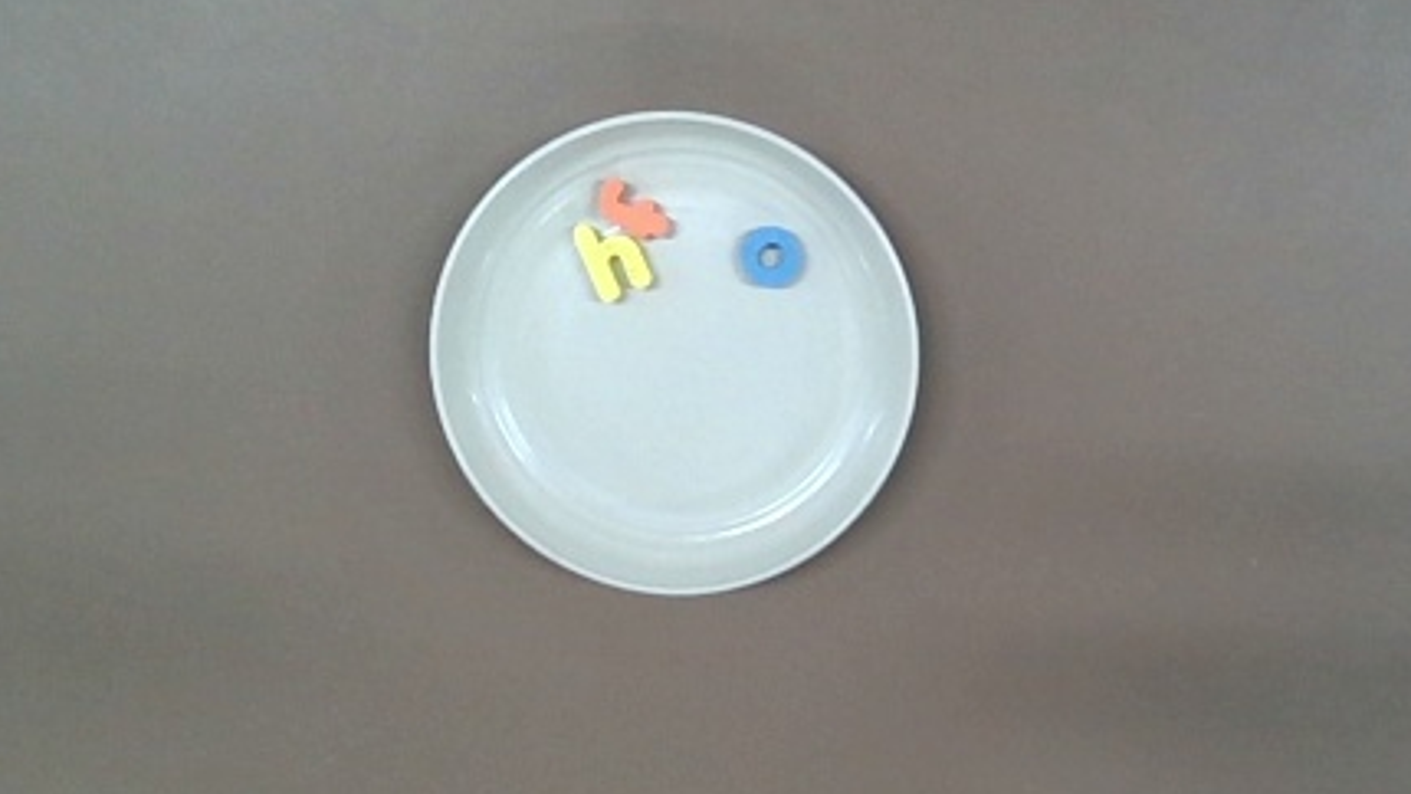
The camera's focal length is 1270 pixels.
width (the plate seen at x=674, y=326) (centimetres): 19.8
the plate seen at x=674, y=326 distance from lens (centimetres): 53.5
